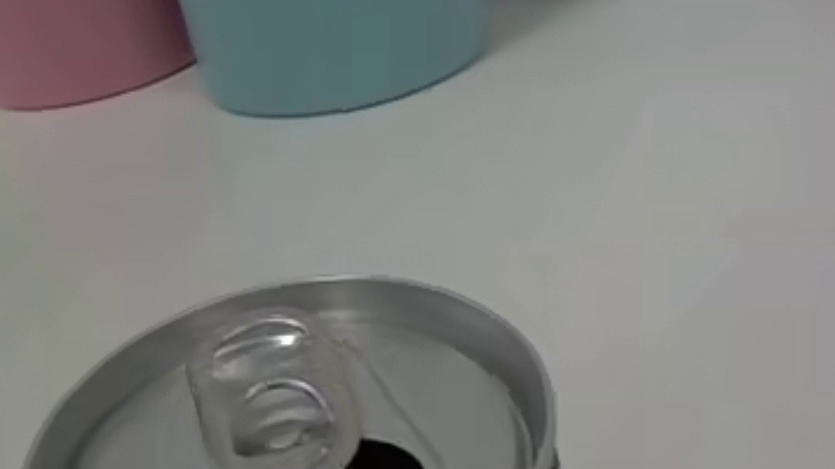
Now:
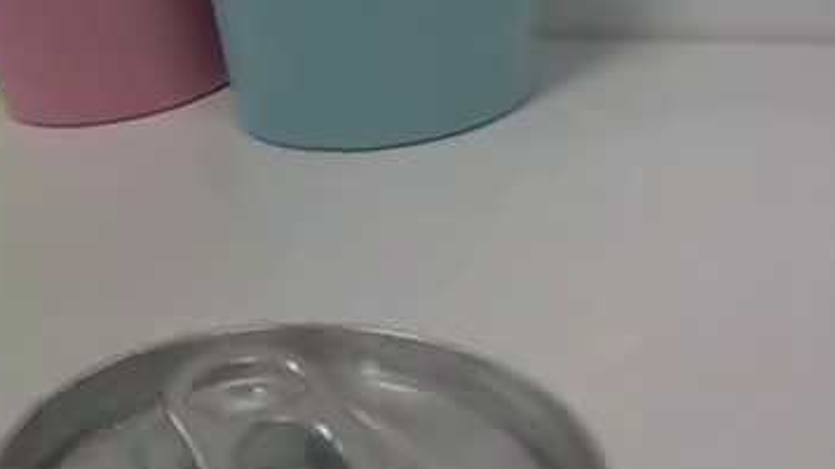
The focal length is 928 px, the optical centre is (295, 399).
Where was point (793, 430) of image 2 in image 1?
[699, 338]
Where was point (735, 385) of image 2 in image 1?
[650, 303]
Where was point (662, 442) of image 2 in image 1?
[584, 355]
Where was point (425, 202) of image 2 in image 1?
[380, 160]
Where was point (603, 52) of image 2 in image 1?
[550, 10]
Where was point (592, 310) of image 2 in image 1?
[528, 247]
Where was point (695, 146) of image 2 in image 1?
[629, 93]
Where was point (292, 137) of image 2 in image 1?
[256, 106]
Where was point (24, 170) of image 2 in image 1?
[8, 152]
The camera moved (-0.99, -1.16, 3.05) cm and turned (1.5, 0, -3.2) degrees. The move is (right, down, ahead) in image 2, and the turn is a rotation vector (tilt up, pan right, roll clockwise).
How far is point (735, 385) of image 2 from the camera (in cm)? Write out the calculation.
Match in image 1: (650, 303)
Lens distortion: small
With the camera's turn undone = (650, 303) rotated by (-1.5, 0, 3.2) degrees = (653, 347)
Disparity in x = 653 - 735 = -82 px
Pixels from centre = 653 - 295 = 358 px
Depth = (focal length * move right - pixels from centre * move ahead) / disparity = (928 * (-0.99) - 358 * 3.05) / (-82) = (-918.72 - 1091.9) / (-82) = -2010.62 / (-82) = 24.5 cm
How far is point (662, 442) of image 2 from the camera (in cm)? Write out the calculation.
Match in image 1: (584, 355)
Lens distortion: small
With the camera's turn undone = (584, 355) rotated by (-1.5, 0, 3.2) degrees = (585, 395)
Disparity in x = 585 - 662 = -77 px
Pixels from centre = 585 - 295 = 290 px
Depth = (focal length * move right - pixels from centre * move ahead) / disparity = (928 * (-0.99) - 290 * 3.05) / (-77) = (-918.72 - 884.5) / (-77) = -1803.22 / (-77) = 23.4 cm
